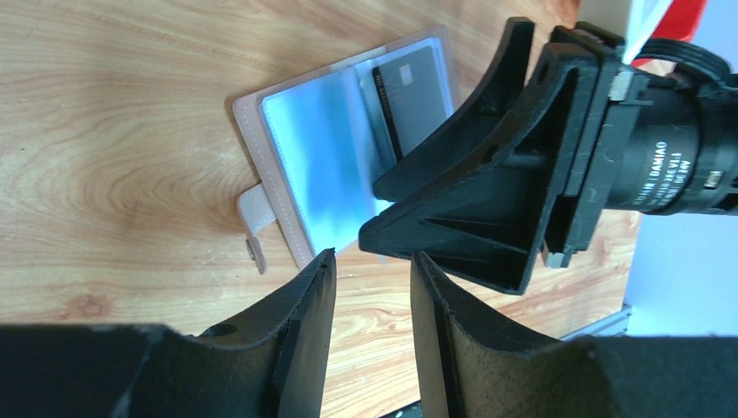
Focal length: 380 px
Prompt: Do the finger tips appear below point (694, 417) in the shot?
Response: No.

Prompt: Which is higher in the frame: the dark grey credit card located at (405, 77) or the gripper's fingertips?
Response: The dark grey credit card located at (405, 77).

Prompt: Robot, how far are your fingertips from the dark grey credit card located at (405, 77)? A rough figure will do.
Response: 13 centimeters.

